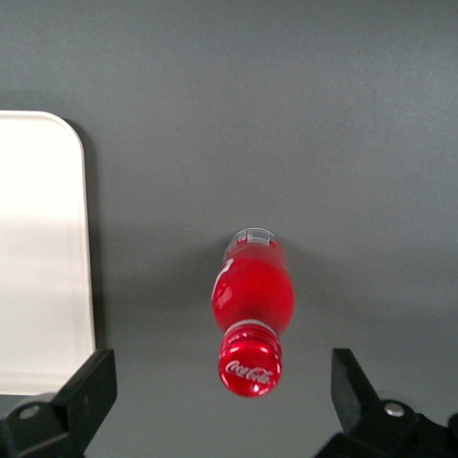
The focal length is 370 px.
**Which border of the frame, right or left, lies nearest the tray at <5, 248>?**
Left.

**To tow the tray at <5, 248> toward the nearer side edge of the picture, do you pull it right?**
No.

